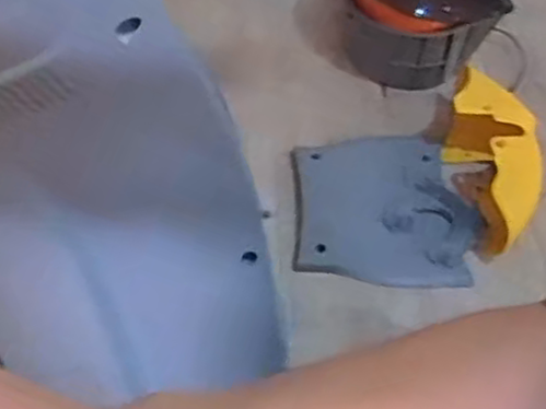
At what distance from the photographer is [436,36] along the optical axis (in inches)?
53.58

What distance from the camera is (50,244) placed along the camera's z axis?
1.712ft

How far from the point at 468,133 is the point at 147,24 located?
103.9cm

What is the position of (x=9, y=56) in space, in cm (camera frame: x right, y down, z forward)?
(-12.4, -7.0, 38.6)

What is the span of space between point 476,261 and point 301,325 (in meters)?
0.278

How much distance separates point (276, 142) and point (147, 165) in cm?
92.0

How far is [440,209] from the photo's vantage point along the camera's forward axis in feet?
4.067

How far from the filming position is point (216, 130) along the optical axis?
1.660 ft

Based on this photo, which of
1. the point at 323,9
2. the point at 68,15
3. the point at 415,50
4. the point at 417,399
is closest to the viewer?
the point at 417,399

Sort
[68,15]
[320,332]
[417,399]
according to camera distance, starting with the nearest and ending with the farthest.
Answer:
[417,399]
[68,15]
[320,332]

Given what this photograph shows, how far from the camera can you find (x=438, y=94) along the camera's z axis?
1.425 meters

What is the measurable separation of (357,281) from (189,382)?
0.560 m

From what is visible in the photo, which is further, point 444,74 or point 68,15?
point 444,74

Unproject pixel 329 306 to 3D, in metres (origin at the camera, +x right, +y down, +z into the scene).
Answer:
(0.082, 0.148, 1.156)

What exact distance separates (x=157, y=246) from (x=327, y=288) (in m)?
0.638

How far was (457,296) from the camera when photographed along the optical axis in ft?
3.811

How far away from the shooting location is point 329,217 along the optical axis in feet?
4.061

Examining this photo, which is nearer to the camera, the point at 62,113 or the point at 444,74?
the point at 62,113

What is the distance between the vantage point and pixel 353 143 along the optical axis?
4.374ft

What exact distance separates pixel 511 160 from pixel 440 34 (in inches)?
11.07

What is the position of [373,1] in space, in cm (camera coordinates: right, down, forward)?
(17.1, -34.5, 136.0)

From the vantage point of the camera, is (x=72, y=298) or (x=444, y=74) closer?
(x=72, y=298)

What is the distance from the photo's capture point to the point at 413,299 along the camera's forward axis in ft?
3.819
